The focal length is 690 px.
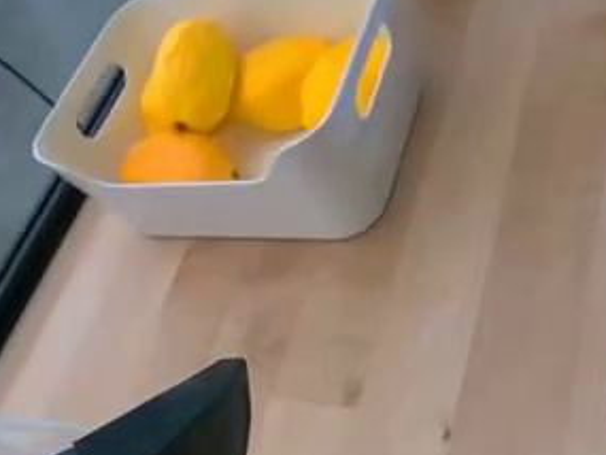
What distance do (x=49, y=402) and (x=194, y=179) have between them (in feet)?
0.50

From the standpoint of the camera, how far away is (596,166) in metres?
0.33

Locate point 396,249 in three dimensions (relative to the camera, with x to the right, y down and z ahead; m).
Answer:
(0.049, 0.012, 0.351)

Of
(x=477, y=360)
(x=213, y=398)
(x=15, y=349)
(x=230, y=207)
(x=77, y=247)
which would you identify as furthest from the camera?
(x=77, y=247)

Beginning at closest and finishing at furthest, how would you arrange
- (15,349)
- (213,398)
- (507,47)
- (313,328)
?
(213,398) < (313,328) < (507,47) < (15,349)

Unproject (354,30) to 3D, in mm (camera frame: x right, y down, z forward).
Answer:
(31, -114, 412)

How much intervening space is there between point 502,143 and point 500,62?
63 millimetres

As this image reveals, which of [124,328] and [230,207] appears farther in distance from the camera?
[124,328]

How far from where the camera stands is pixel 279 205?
13.96 inches

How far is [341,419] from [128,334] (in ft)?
0.50

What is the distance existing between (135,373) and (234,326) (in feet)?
0.21

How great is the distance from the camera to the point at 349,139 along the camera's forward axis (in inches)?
13.00

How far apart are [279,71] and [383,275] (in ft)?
0.45

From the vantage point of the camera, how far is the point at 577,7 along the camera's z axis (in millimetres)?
397

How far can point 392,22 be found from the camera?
366mm

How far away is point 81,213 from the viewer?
0.49m

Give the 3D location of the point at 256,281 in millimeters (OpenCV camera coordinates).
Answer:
(-25, 30, 382)

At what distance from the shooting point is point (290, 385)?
1.089 feet

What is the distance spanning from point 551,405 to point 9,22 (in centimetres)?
314.3

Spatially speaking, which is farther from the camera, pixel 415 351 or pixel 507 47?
pixel 507 47

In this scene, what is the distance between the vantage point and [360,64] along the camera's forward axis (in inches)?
13.13

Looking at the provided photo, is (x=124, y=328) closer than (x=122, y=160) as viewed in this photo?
Yes

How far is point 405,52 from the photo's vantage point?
0.39 m
